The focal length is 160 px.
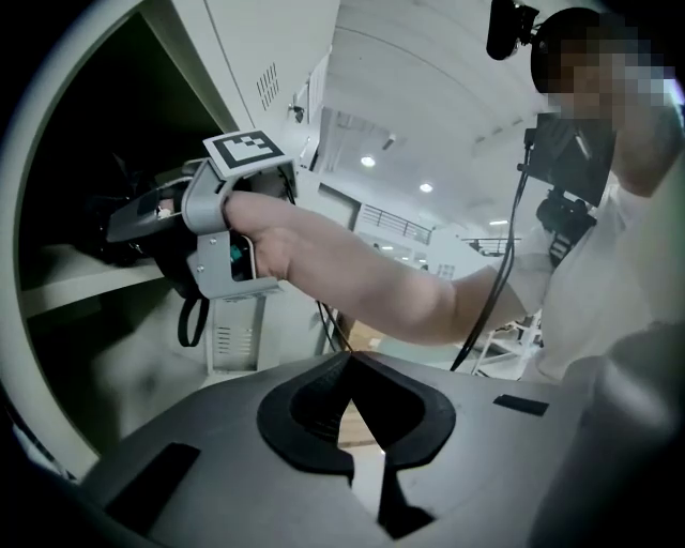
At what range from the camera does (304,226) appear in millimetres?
130

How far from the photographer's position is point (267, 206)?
120 millimetres

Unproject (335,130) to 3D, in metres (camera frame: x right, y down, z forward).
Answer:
(-0.274, -4.233, 3.843)

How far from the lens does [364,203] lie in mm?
354

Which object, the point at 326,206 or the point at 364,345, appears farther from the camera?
the point at 364,345

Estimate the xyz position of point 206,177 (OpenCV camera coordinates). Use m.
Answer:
(-0.108, -0.075, 0.092)

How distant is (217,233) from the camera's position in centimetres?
10.3

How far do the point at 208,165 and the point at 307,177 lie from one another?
0.202 meters

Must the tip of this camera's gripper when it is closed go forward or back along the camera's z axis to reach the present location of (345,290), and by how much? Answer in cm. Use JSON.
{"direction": "forward", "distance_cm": 3.1}

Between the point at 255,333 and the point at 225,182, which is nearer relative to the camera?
the point at 225,182

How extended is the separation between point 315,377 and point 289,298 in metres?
0.261

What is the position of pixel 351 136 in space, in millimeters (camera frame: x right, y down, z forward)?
(198, -4036, 3922)

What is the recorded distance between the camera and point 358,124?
3.441m

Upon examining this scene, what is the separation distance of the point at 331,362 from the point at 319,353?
1.090 feet

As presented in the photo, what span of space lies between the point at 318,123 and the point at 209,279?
34.07 inches

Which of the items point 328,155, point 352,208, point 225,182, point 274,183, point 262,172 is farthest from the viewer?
point 328,155

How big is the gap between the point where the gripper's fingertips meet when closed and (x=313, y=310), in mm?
250

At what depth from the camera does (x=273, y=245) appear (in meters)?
0.124

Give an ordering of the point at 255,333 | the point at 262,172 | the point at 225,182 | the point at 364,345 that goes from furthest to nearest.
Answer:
the point at 364,345
the point at 255,333
the point at 262,172
the point at 225,182

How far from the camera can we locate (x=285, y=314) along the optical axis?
31.2cm

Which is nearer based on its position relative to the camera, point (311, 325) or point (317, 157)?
point (311, 325)

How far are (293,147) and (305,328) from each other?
21.01 inches

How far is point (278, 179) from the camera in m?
0.140

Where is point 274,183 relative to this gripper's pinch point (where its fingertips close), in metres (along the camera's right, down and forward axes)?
(-0.079, -0.144, 0.033)

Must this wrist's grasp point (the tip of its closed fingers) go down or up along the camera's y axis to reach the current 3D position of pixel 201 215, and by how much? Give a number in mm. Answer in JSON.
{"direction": "up", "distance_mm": 95}

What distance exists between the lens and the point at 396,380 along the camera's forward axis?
66 mm

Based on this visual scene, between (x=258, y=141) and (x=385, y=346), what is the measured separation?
1.940m
